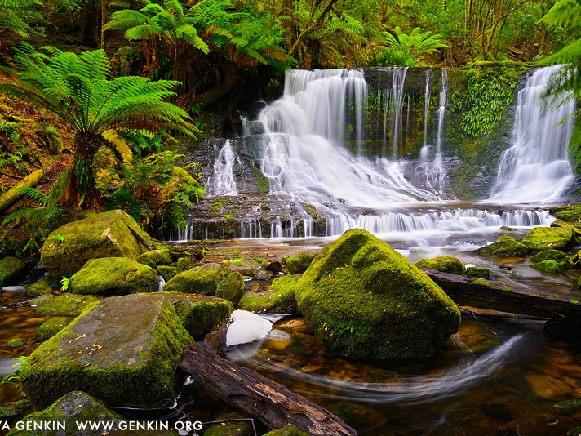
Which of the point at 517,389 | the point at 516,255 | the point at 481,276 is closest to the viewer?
the point at 517,389

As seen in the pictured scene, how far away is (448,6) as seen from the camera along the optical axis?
17310 mm

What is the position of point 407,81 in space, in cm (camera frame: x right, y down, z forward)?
(442, -517, 1273)

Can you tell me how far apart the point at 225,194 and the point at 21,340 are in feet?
22.1

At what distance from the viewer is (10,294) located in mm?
4043

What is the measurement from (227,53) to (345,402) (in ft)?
36.7

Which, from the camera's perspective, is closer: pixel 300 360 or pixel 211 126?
pixel 300 360

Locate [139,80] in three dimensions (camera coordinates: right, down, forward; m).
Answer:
(-2.32, -2.10, 5.09)

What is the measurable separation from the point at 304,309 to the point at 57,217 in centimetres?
416

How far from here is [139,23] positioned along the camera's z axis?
1014 cm

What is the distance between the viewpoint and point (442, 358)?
105 inches

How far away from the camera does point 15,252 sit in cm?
483

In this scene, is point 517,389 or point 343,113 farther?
point 343,113

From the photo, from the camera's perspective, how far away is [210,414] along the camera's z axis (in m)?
1.95

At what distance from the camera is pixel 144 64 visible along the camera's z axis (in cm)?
1202

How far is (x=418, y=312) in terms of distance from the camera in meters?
2.54

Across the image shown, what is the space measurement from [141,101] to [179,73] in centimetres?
758

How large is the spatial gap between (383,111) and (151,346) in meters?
12.9

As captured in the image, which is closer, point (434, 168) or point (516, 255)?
point (516, 255)

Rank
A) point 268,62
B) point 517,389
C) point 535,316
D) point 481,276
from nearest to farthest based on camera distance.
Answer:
point 517,389 < point 535,316 < point 481,276 < point 268,62

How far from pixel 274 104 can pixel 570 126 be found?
10124 millimetres

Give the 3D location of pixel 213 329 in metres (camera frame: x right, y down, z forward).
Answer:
(-0.69, 0.99, 2.98)

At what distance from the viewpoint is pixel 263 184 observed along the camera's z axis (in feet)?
33.3
